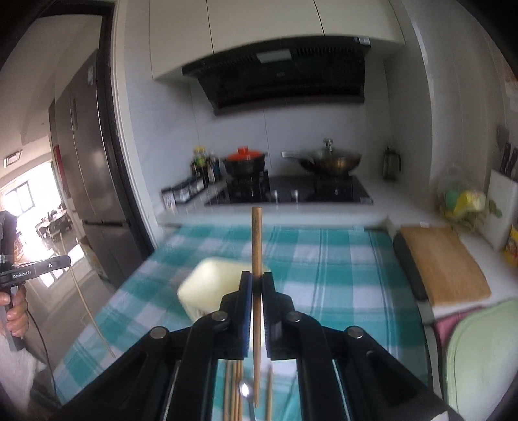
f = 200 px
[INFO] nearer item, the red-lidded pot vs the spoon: the spoon
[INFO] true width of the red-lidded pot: 8 in
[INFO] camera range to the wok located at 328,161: 30 in
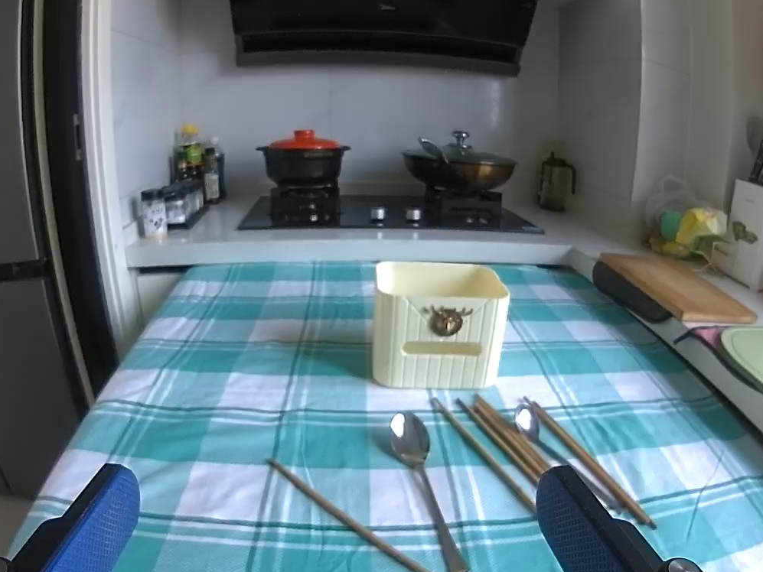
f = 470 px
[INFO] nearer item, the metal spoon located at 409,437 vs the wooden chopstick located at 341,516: the wooden chopstick
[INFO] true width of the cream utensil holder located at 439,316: 6 in
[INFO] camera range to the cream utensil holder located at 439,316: 21 in
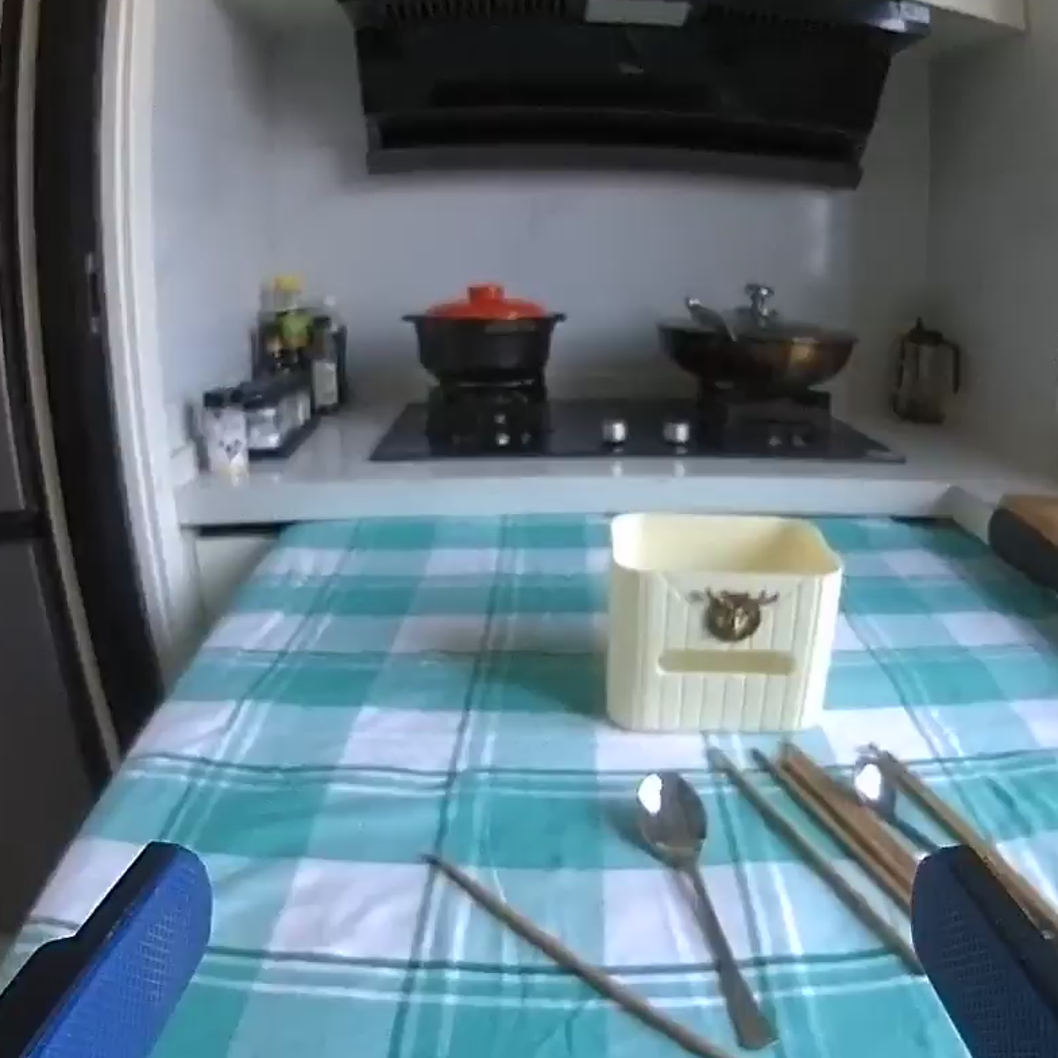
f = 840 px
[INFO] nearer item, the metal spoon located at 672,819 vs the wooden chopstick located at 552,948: the wooden chopstick
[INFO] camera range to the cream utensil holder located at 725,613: 22 in
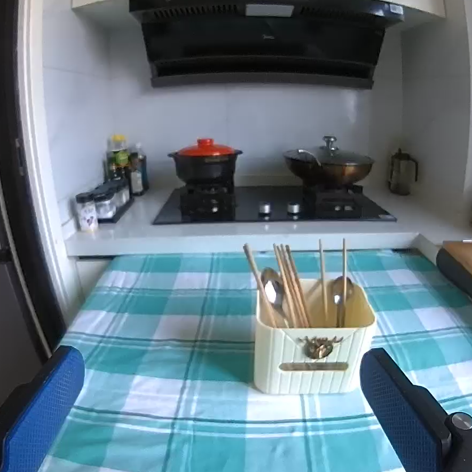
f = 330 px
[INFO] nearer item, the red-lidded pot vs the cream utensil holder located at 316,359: the cream utensil holder
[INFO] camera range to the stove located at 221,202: 43 in
